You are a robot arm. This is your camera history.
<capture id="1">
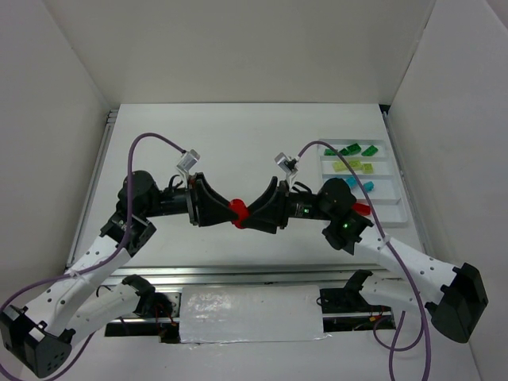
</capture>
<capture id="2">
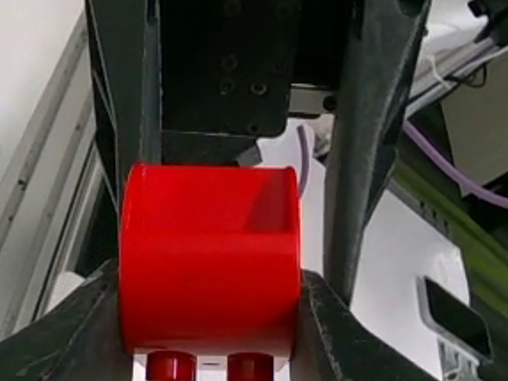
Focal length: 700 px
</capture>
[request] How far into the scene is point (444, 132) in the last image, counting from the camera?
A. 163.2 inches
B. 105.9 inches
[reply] A
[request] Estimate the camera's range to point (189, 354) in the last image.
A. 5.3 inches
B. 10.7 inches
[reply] A
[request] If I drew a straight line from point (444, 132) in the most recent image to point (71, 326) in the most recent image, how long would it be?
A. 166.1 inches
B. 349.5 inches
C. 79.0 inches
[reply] A
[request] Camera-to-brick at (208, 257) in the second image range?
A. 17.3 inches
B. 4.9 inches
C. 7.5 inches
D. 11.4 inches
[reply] B
